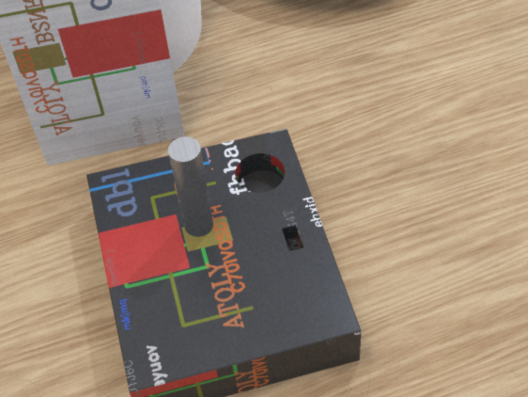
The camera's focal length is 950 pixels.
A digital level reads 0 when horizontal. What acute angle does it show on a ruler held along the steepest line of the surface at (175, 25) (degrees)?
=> 87°
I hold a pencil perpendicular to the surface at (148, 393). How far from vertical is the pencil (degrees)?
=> 90°
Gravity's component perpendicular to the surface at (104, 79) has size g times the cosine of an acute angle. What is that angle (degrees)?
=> 90°
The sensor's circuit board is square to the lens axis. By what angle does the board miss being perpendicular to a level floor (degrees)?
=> 53°
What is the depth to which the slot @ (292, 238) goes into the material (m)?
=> 0.01 metres
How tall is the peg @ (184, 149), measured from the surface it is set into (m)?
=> 0.06 metres
